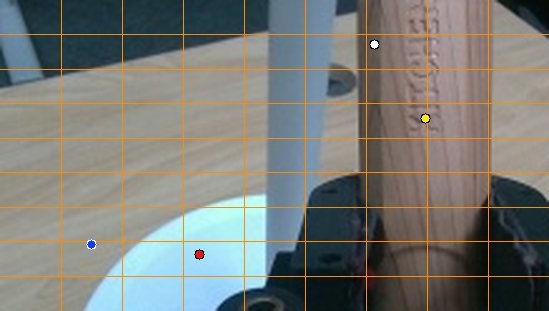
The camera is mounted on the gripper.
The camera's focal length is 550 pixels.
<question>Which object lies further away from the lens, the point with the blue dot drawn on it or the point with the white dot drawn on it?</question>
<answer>The point with the blue dot drawn on it</answer>
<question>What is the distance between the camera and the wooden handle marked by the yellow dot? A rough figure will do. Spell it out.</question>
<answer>Ninety-three millimetres</answer>
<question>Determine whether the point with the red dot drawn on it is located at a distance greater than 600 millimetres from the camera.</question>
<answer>No</answer>
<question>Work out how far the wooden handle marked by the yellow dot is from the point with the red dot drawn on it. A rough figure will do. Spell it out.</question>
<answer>Two hundred fifty-four millimetres</answer>
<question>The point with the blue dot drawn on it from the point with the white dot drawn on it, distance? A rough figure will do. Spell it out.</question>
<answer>Two hundred eighty-five millimetres</answer>
